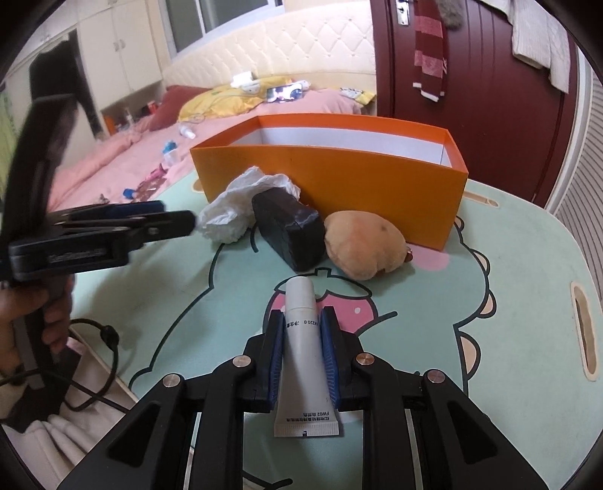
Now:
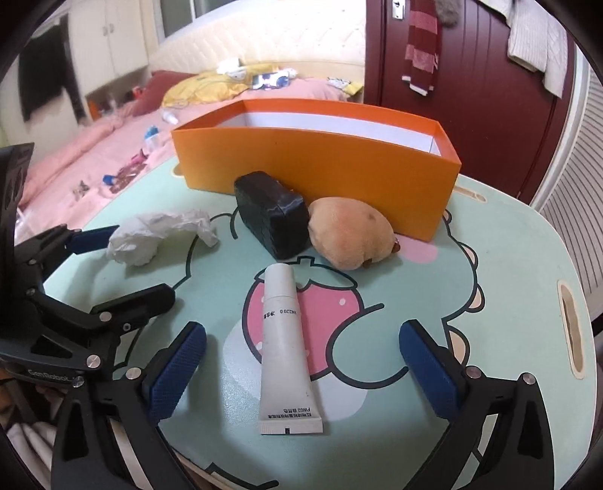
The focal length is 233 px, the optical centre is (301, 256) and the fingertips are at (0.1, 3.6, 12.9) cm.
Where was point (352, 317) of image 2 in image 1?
[367, 325]
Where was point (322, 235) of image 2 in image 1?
[337, 247]
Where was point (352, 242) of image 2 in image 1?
[366, 253]
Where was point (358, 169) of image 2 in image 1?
[371, 183]
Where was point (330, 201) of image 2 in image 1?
[345, 215]
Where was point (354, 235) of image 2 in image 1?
[368, 246]
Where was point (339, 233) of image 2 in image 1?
[353, 244]
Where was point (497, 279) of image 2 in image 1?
[509, 284]
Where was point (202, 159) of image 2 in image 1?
[221, 175]
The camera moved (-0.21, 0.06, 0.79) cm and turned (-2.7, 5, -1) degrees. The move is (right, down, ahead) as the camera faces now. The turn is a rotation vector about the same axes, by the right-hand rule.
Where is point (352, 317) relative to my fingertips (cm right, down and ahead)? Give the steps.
In image 1: (367, 325)
Lens distortion: small
With the camera's turn undone = (367, 325) rotated by (2.7, -5, 1) degrees = (344, 313)
Disparity in x = 344 - 352 = -8 px, too small to triangulate
Estimated depth: about 12.2 cm
Right of the camera: about 2.8 cm
Down from the camera: about 3.4 cm
Offset = (right, down, depth) - fingertips = (2.8, 3.4, 12.2) - (0.1, 3.6, 12.9) = (2.7, -0.2, -0.7) cm
Would closing now pinch that exact spot? maybe
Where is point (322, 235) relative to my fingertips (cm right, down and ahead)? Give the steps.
In image 1: (337, 247)
Lens distortion: small
With the camera's turn undone = (337, 247) rotated by (2.7, -5, 1) degrees = (317, 237)
Disparity in x = 317 - 322 = -5 px, too small to triangulate
Estimated depth: about 12.6 cm
Right of the camera = (x - centre x) * depth / focal length = (322 - 301) * 12.6 / 233 = 1.1 cm
Down from the camera = (y - centre y) * depth / focal length = (235 - 256) * 12.6 / 233 = -1.1 cm
Offset = (right, down, depth) - fingertips = (1.1, -1.1, 12.6) - (0.1, 3.6, 12.9) = (1.0, -4.7, -0.3) cm
Would closing now pinch that exact spot? no
